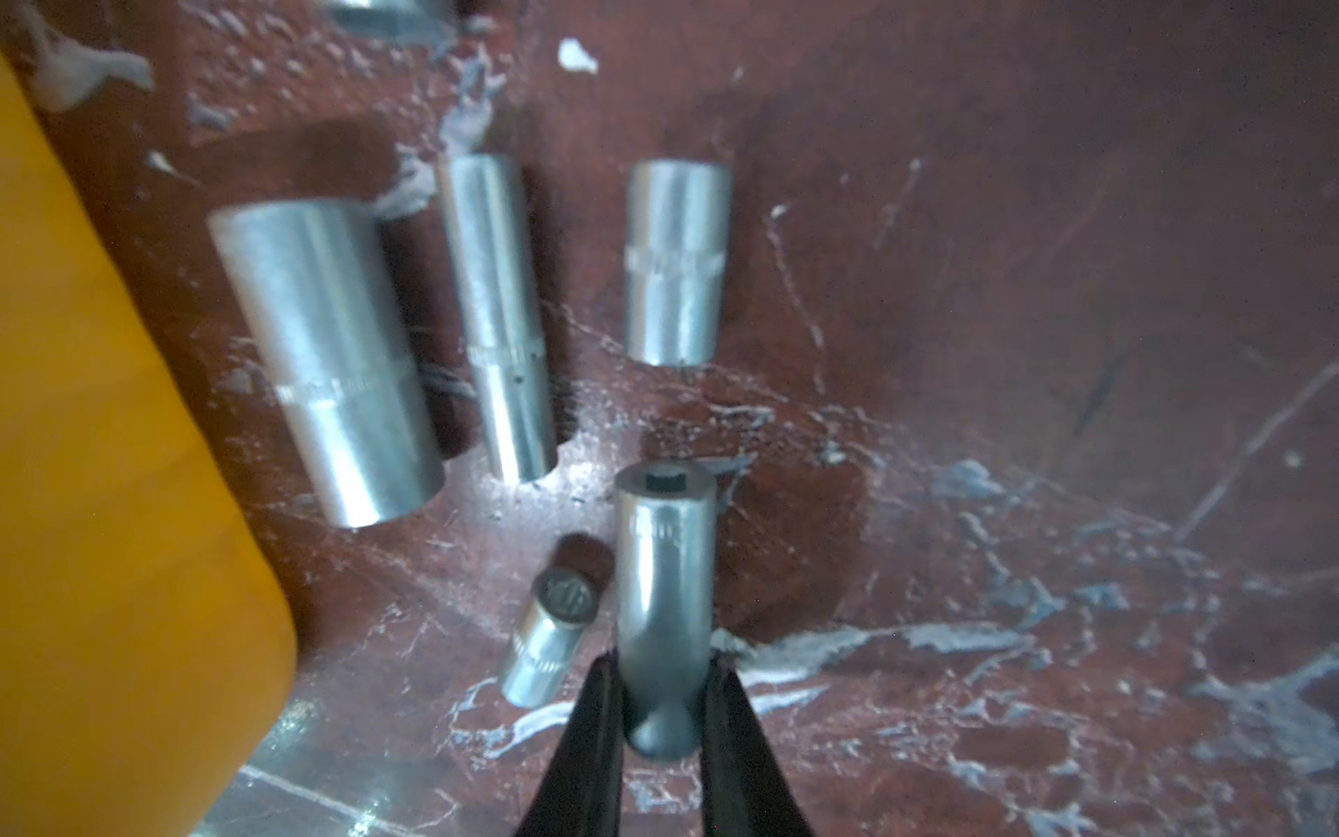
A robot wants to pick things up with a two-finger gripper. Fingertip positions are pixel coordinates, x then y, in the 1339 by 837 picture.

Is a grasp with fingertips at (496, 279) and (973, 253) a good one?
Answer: No

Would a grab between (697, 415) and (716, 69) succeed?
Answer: Yes

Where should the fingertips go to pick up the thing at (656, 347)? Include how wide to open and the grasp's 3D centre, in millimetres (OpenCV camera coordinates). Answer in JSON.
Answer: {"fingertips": [[660, 400], [676, 86]], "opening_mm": 42, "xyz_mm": [1, -21, 71]}

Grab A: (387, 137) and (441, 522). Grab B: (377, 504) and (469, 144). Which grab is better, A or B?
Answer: A

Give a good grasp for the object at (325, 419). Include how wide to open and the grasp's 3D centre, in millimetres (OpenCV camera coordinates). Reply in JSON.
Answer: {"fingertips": [[262, 145], [461, 526]], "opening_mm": 67, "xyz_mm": [-50, -9, 83]}

